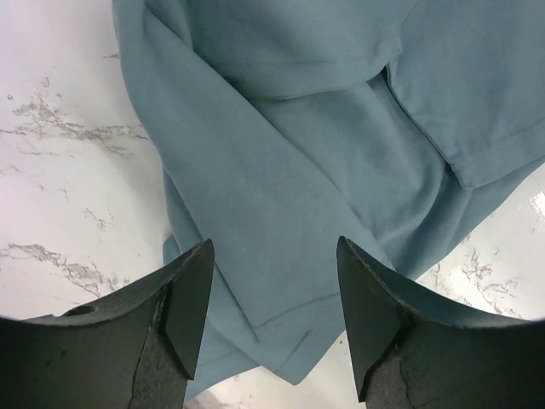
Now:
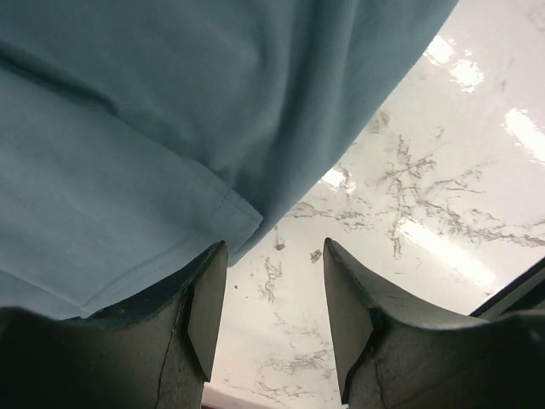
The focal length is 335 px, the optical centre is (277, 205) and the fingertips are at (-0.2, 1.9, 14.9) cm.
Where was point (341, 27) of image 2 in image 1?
[473, 181]
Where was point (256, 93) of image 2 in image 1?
[414, 205]
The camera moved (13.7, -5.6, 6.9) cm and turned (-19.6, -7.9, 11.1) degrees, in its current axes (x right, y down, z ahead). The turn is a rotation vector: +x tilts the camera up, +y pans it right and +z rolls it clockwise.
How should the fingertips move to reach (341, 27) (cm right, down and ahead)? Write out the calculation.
Match in image 1: (473, 181)
Lens distortion: small
Without the rotation = (473, 181) rotated by (19.6, 7.9, -11.1) degrees = (547, -4)
Shift in x = 547 − 341 = 206 px
Pixels from centre = 547 − 277 = 270 px
Depth = (focal length × move right − pixels from centre × move ahead) ÷ shift = (335 × 13.7 − 270 × 6.9) ÷ 206 = (4589.5 − 1863) ÷ 206 = 2726.5 ÷ 206 = 13.2 cm
Right of the camera = (x − centre x) × depth ÷ focal length = (341 − 277) × 13.2 ÷ 335 = 2.5 cm
Down from the camera = (y − centre y) × depth ÷ focal length = (27 − 205) × 13.2 ÷ 335 = -7.0 cm
Offset = (right, down, depth) − fingertips = (2.5, -7.0, 13.2) − (-0.2, 1.9, 14.9) = (2.7, -8.9, -1.7) cm
Between the fingers? no
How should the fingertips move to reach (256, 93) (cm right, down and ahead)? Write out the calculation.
Match in image 1: (414, 205)
Lens distortion: small
Without the rotation = (414, 205) rotated by (19.6, 7.9, -11.1) degrees = (470, 45)
Shift in x = 470 − 256 = 214 px
Pixels from centre = 470 − 277 = 193 px
Depth = (focal length × move right − pixels from centre × move ahead) ÷ shift = (335 × 13.7 − 193 × 6.9) ÷ 214 = (4589.5 − 1331.7) ÷ 214 = 3257.8 ÷ 214 = 15.2 cm
Right of the camera = (x − centre x) × depth ÷ focal length = (256 − 277) × 15.2 ÷ 335 = -1.0 cm
Down from the camera = (y − centre y) × depth ÷ focal length = (93 − 205) × 15.2 ÷ 335 = -5.1 cm
Offset = (right, down, depth) − fingertips = (-1.0, -5.1, 15.2) − (-0.2, 1.9, 14.9) = (-0.8, -7.0, 0.3) cm
Between the fingers? no
